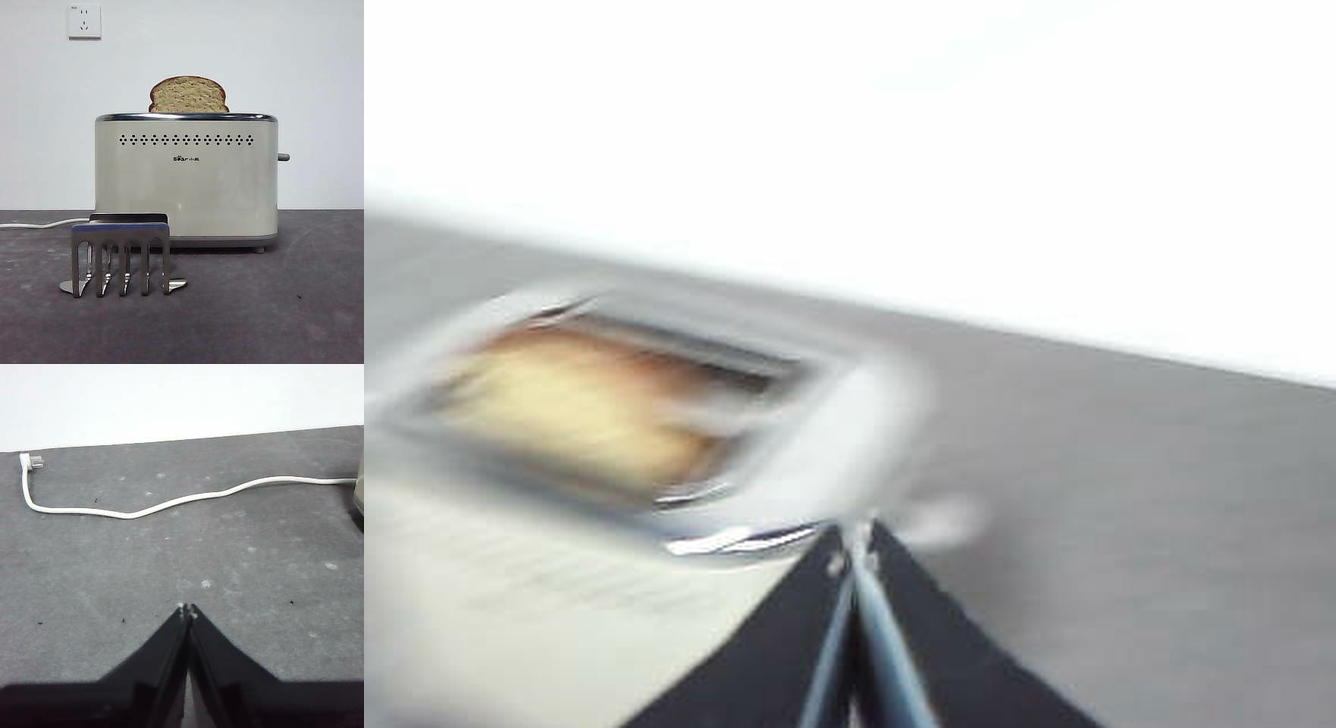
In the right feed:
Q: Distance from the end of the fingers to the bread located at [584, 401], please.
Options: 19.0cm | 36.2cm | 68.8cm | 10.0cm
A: 36.2cm
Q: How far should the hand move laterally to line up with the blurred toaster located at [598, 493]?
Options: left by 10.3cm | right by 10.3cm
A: left by 10.3cm
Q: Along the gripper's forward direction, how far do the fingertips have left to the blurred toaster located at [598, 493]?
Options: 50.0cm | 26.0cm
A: 26.0cm
